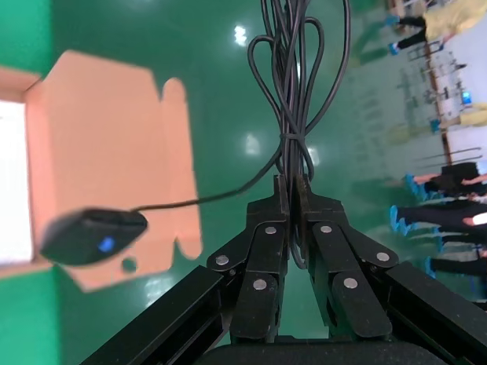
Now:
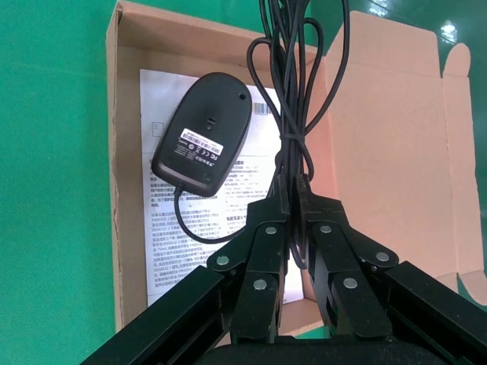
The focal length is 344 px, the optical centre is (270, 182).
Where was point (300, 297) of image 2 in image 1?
[30, 257]
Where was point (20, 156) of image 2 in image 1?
out of view
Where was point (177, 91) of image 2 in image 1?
out of view
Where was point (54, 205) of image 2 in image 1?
out of view
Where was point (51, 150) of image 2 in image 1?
out of view
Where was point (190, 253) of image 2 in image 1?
out of view
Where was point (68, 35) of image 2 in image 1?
out of view
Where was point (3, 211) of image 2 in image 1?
out of view
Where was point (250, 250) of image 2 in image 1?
on the gripper
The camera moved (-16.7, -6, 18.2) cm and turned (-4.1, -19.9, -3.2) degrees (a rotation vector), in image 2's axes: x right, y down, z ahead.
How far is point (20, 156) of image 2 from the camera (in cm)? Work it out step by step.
Match in image 1: out of view, so can't triangulate
Estimated depth ≈ 22.8 cm
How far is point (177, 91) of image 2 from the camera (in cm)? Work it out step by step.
Match in image 1: out of view, so can't triangulate
Estimated depth ≈ 27.2 cm
